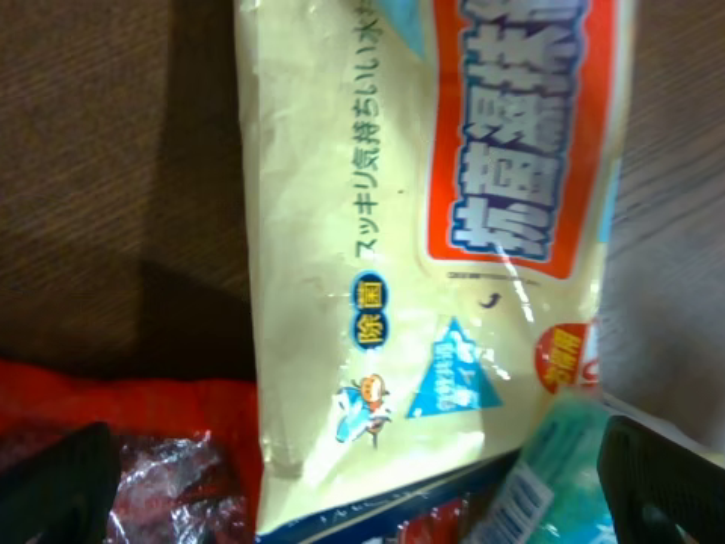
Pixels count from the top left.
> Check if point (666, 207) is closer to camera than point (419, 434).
no
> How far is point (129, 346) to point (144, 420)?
1.1 inches
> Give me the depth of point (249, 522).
5.3 inches
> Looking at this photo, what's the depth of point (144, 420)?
4.8 inches
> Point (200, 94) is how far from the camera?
5.4 inches
